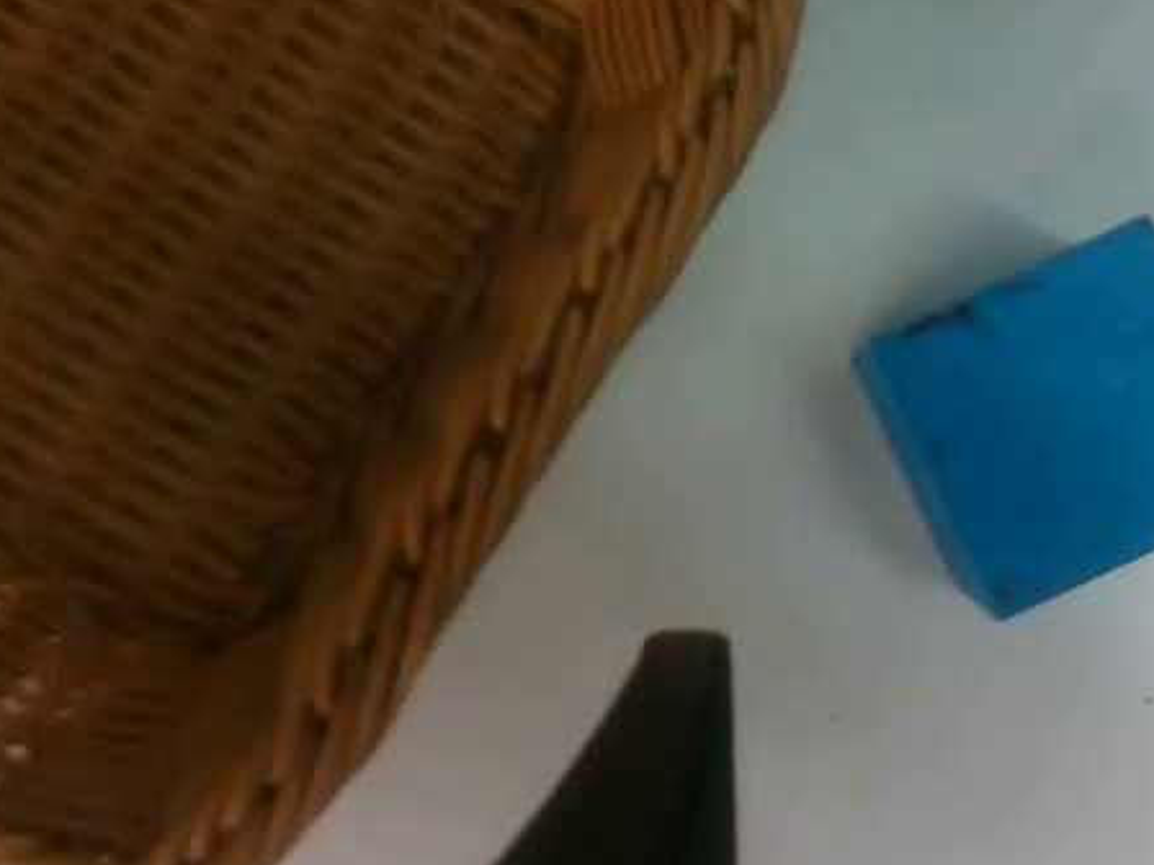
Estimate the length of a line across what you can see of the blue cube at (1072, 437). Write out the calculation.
True size ≈ 4.8 cm
Opposite edges: (1000, 282), (1130, 563)
Size in pixels = √((1130 − 1000)² + (563 − 282)²) = 310 px
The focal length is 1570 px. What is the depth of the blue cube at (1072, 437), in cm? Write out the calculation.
Depth = focal length × true size / size in pixels = 1570 × 4.8 / 310 = 24.3 cm
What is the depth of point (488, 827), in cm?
29.0
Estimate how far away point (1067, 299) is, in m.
0.25
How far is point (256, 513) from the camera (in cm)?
28.1
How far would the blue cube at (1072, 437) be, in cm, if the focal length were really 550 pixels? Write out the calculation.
Depth = focal length × true size / size in pixels = 550 × 4.8 / 310 = 8.5 cm
